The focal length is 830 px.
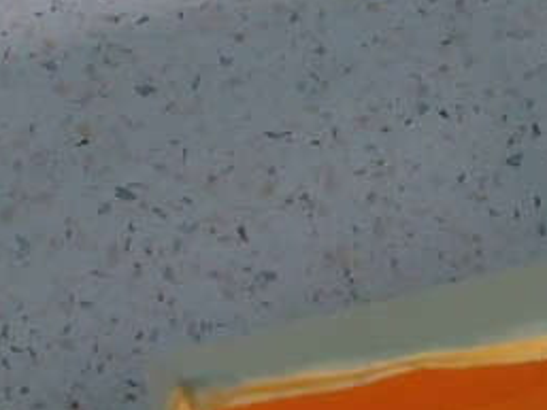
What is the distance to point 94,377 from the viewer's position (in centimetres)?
18.5

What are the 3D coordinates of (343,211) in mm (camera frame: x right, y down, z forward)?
(17, 2, 206)

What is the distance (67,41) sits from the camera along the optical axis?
20.3 cm

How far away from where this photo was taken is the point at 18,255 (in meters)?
0.188

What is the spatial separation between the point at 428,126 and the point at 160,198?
2.74 inches

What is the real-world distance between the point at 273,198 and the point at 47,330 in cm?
6.2

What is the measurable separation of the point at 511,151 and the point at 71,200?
11.0 centimetres

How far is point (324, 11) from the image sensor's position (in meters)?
0.218

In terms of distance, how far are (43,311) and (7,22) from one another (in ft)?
0.233

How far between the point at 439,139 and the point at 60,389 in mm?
111

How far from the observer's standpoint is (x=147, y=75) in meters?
0.205

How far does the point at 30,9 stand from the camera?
0.667 feet

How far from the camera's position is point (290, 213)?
0.203m

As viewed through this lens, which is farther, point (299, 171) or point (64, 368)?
point (299, 171)

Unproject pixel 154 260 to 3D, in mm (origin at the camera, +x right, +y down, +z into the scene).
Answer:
(-28, 13, 194)

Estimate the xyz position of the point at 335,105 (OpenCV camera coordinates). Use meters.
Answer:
(0.015, -0.024, 0.212)

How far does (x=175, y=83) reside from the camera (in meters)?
0.206

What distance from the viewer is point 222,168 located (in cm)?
20.3

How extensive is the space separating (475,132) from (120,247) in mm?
93
